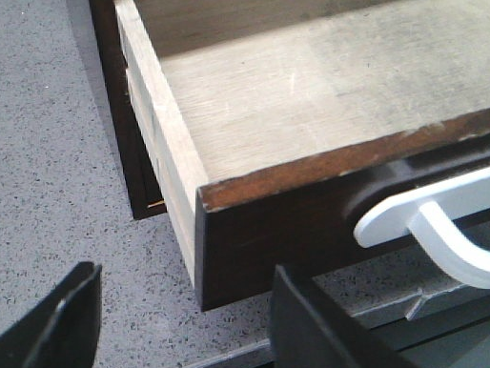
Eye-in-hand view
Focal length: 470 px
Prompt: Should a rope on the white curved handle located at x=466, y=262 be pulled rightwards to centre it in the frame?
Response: no

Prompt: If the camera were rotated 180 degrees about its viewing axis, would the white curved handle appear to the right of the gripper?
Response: no

